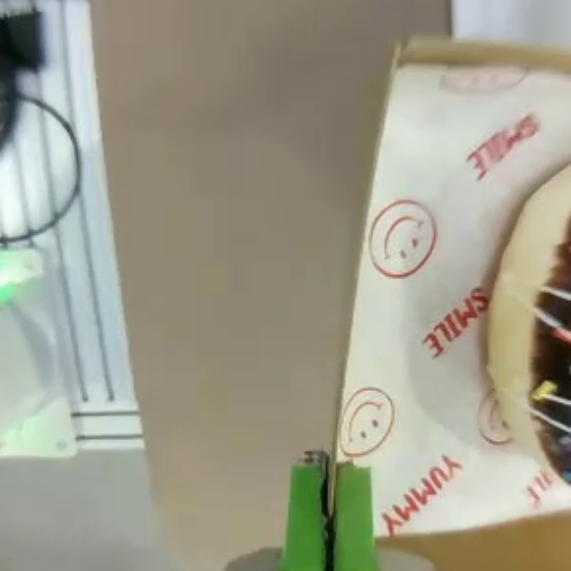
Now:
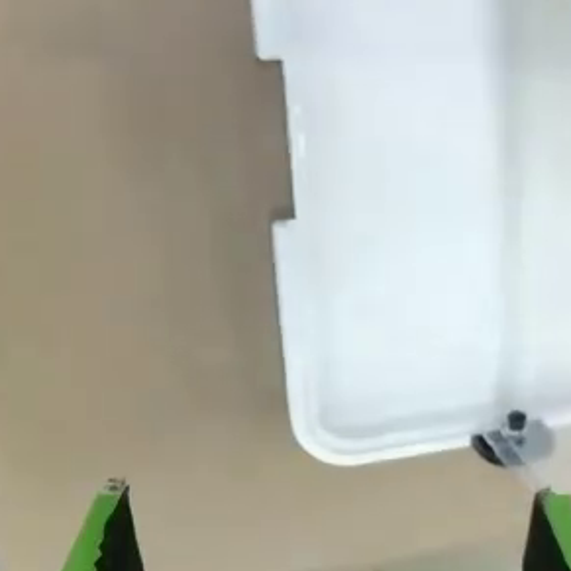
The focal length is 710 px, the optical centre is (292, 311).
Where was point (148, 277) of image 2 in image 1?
[340, 309]
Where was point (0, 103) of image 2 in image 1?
[227, 153]
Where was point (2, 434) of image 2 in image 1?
[193, 432]
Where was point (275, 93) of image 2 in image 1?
hidden
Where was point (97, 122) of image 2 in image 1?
[310, 178]
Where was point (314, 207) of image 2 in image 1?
hidden
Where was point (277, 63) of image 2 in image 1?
hidden
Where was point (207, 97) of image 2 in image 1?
hidden
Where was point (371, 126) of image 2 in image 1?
hidden
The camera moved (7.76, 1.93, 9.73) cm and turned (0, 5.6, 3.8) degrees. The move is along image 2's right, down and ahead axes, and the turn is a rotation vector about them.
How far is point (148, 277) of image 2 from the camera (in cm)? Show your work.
Same point in image 1: (340, 309)
Lens distortion: small
Without the rotation = (340, 309) rotated by (0, -5.6, -3.8) degrees = (270, 308)
Shift in x = 270 − 148 = 122 px
Pixels from centre = 270 − 292 = -22 px
Depth = (focal length × move right − pixels from centre × move ahead) / shift = (710 × 7.76 − (-22) × 9.73) / 122 = (5509.6 − (-214.06)) / 122 = 5723.66 / 122 = 46.9 cm
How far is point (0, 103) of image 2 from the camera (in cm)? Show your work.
Same point in image 1: (227, 153)
Lens distortion: too large to triangulate
Depth ≈ 40.5 cm
